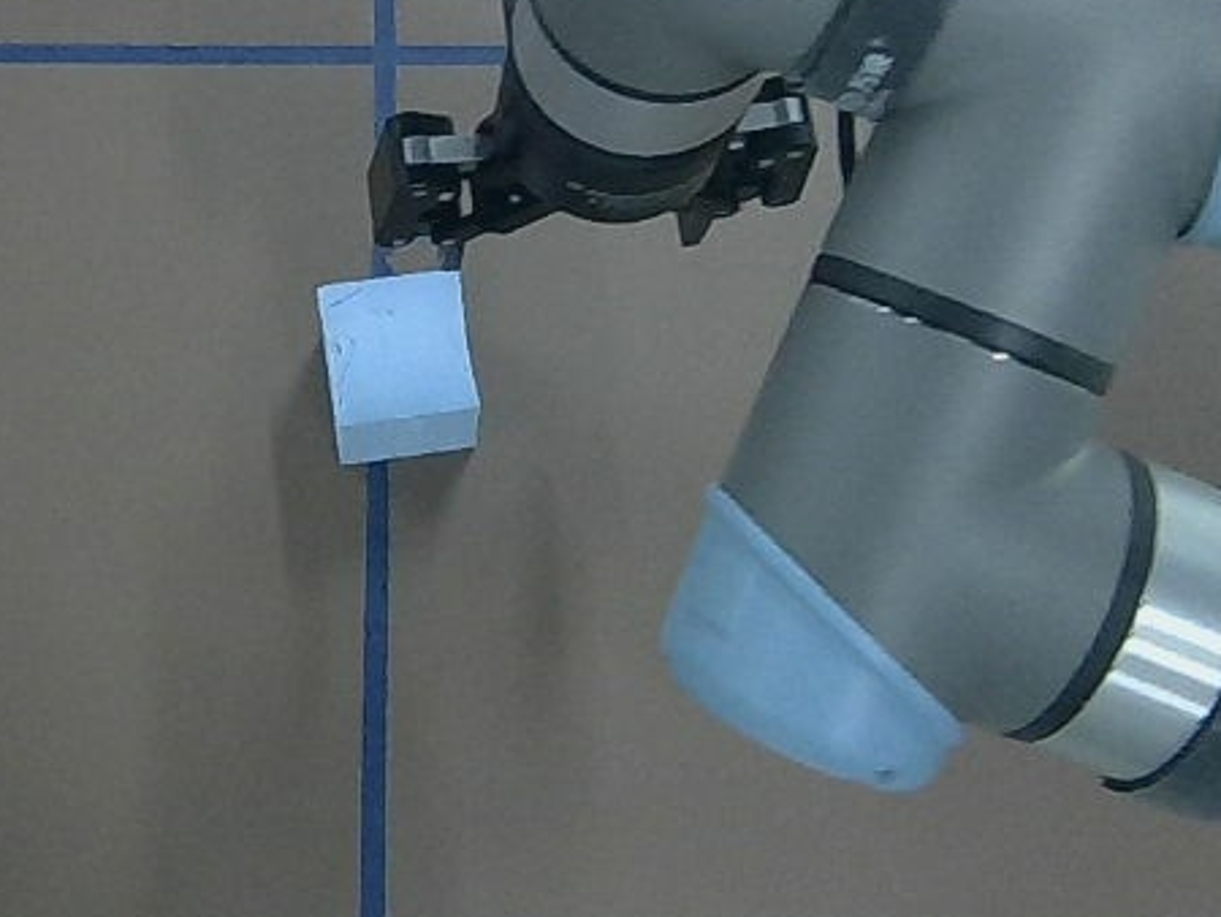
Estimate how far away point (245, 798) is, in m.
0.78
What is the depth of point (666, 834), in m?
0.77
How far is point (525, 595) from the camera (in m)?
0.81
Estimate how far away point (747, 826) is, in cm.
78.1
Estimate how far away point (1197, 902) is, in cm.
76.8
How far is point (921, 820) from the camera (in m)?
0.78
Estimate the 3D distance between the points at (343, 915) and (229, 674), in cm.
10.8
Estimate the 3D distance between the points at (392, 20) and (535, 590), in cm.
28.0
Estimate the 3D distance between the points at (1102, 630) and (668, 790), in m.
0.38
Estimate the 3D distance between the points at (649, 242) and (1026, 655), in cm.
44.5
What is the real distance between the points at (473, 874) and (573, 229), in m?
0.29
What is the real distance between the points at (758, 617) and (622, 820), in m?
0.37
